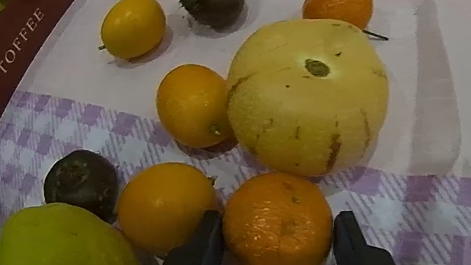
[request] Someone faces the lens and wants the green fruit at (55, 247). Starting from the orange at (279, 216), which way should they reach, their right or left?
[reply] right
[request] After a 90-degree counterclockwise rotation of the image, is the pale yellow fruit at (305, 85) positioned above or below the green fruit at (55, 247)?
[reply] above
